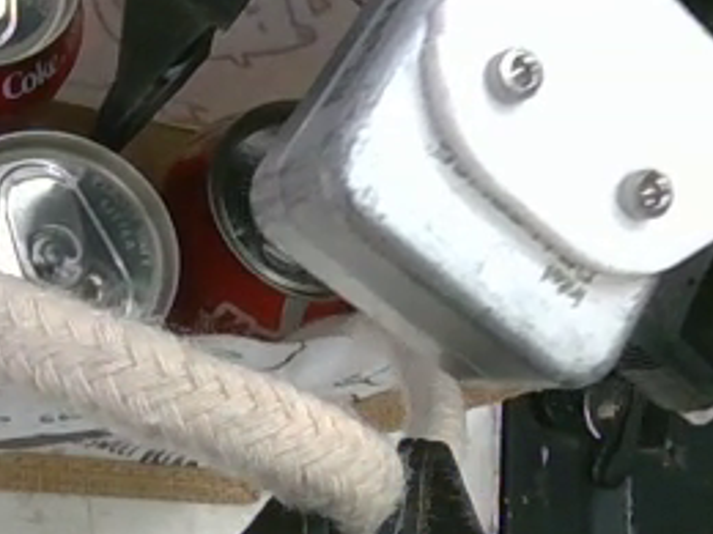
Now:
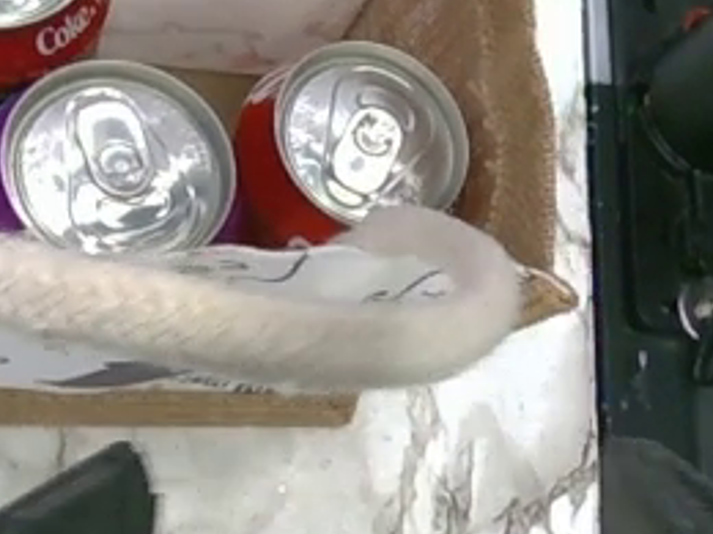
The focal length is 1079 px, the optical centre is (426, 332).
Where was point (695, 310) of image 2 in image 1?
[599, 410]
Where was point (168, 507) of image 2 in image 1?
out of view
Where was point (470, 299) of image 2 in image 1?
moved
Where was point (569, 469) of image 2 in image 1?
out of view
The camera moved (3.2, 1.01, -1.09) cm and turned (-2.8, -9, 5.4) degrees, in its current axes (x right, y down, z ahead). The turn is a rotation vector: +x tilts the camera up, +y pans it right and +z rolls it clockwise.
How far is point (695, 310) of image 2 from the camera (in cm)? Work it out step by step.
In image 1: (599, 410)
Lens distortion: small
With the camera's turn undone = (599, 410) rotated by (2.8, 9, -5.4) degrees = (783, 334)
Shift in x = 783 - 695 = 88 px
Pixels from centre = 783 - 426 = 357 px
Depth = (focal length * move right - pixels from centre * move ahead) / shift = (1079 * 3.2 - 357 * (-1.09)) / 88 = (3452.8 - (-389.13)) / 88 = 3841.93 / 88 = 43.7 cm
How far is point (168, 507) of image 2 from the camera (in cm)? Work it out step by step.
In image 1: out of view, so can't triangulate
Depth by eye ≈ 35.0 cm
